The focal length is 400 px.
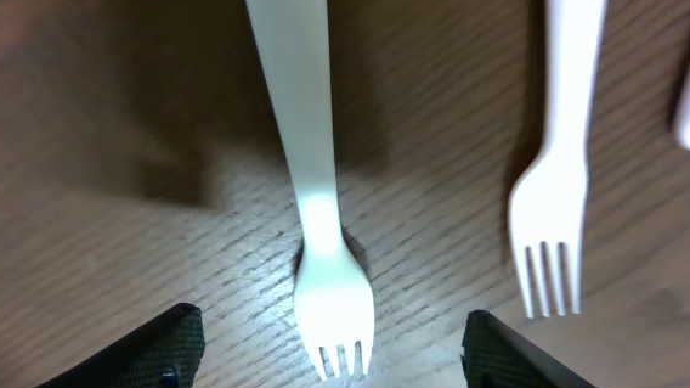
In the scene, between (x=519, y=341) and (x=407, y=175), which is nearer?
(x=519, y=341)

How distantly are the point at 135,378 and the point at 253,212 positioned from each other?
0.07m

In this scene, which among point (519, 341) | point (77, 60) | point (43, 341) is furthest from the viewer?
point (43, 341)

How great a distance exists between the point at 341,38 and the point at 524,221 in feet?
0.28

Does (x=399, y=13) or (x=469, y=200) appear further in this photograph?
(x=469, y=200)

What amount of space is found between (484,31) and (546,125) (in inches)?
1.41

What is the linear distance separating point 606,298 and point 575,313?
1.3 cm

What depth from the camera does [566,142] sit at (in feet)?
0.41

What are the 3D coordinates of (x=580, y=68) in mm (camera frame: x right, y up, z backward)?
(69, 37, -118)

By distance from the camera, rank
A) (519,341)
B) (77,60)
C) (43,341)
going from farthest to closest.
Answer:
(43,341), (77,60), (519,341)

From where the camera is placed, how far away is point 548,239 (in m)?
0.14

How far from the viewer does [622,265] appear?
14.9cm

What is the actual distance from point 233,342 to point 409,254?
0.07 metres

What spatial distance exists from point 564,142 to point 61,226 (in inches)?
6.25

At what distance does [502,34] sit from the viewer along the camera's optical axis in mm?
118

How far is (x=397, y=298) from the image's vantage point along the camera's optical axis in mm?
141

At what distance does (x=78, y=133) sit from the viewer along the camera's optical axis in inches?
4.39

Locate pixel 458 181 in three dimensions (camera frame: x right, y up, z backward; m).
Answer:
(0.037, 0.004, -0.131)

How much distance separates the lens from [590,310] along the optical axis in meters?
0.15

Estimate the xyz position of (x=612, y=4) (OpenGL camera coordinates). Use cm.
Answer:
(8.0, 5.6, -11.9)

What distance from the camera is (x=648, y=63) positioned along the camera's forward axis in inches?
4.97

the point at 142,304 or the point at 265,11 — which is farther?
the point at 142,304

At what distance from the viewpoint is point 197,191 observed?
0.12 meters
